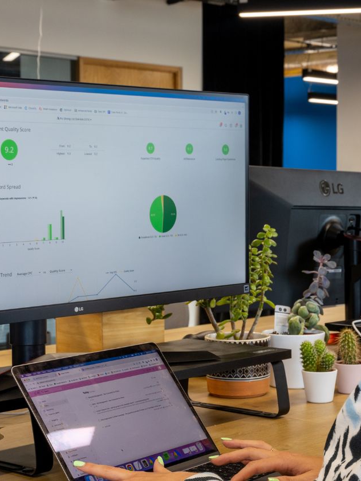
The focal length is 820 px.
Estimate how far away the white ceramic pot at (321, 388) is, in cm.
161.2
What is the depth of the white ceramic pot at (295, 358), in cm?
169.4
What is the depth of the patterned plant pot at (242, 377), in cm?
164.0
